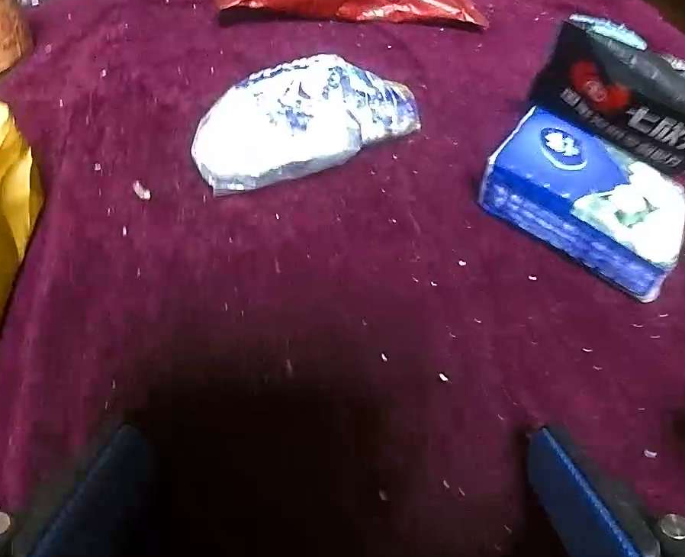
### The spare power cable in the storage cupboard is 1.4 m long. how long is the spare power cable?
1.4 m

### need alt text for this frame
A gripper's view of a maroon cloth scattered with white specks, with several packaged items around the edges.

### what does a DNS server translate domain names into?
IP addresses

### The packets located at 583,208: less than 3 inches from camera?
no

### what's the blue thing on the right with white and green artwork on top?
It's a small packaged box, mostly blue with a white and green picture on it.

### For this image, determine the depth of point 371,547. [inches]
3.9 inches

### Compute the depth of point 588,228 in camera coordinates. [inches]
5.5 inches

### Can you estimate how far the packets located at 583,208 is from point 210,439? [inches]
5.2 inches

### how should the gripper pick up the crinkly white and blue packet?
Close slowly and grip it lightly, since the wrapper looks soft and could crumple or tear.

